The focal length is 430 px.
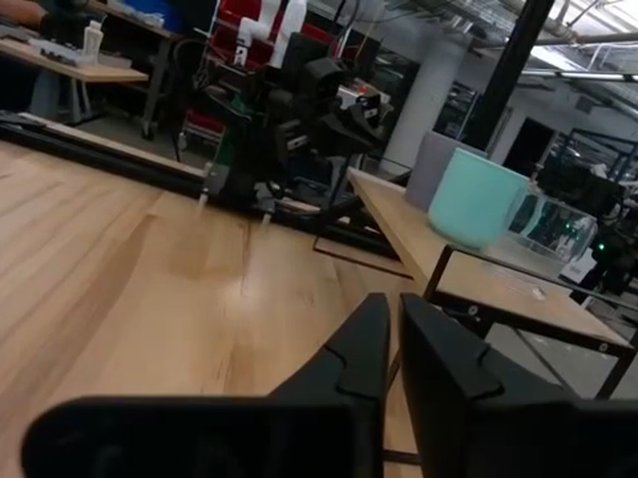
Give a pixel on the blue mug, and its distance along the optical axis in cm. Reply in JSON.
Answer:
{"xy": [477, 199], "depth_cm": 44.6}

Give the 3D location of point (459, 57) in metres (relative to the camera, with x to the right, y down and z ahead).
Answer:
(1.455, -1.882, 4.339)

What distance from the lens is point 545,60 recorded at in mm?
4050

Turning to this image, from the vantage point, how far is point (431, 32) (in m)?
4.29

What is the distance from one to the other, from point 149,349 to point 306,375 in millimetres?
350

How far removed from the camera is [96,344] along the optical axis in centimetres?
36.3

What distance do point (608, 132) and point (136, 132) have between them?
4.39 meters

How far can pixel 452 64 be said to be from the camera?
171.60 inches

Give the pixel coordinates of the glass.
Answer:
(550,222)

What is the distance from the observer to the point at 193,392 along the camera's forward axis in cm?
35.0

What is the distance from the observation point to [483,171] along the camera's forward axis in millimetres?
436

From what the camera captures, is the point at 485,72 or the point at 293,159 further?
the point at 485,72

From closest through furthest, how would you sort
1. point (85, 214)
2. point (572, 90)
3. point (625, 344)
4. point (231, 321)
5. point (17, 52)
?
point (625, 344), point (231, 321), point (85, 214), point (17, 52), point (572, 90)

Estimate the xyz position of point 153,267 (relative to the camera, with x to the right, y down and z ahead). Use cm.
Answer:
(-18.5, 3.2, 50.3)

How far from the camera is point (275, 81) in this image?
66.1cm

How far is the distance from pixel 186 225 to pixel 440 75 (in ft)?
14.31

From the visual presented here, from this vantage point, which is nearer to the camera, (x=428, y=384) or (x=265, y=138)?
(x=428, y=384)

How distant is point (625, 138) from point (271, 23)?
380.4 cm

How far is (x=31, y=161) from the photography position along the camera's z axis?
0.66m
